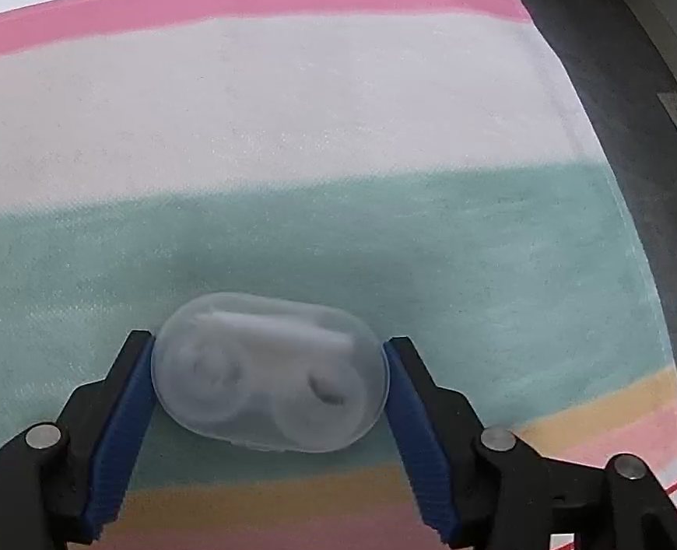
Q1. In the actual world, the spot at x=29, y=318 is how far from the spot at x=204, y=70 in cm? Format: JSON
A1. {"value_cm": 11.0}

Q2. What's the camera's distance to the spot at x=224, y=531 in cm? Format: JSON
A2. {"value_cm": 11.4}

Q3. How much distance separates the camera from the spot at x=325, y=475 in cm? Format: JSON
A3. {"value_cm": 12.4}

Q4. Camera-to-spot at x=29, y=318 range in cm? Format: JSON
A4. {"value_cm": 12.3}

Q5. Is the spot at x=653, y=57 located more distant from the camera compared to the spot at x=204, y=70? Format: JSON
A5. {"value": true}

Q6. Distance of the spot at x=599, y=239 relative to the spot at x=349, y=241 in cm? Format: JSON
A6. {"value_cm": 9.9}

